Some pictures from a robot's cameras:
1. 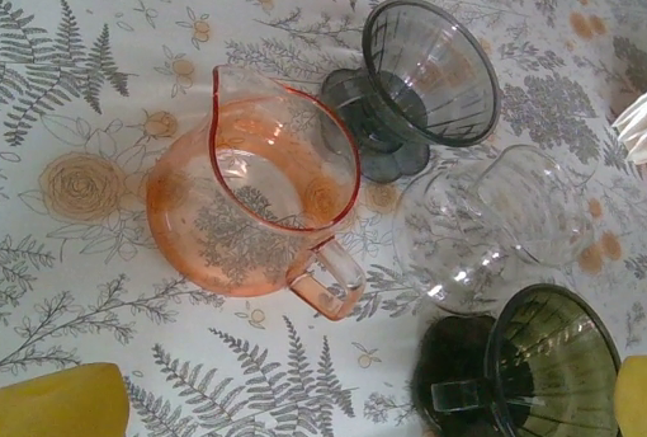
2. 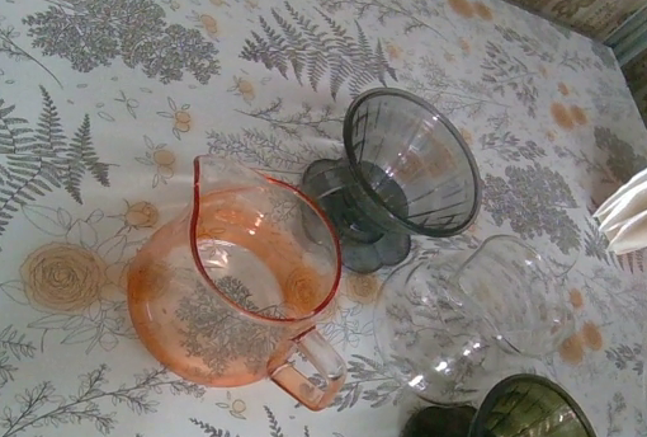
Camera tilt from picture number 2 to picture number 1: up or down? Down.
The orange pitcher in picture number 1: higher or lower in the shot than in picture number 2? Higher.
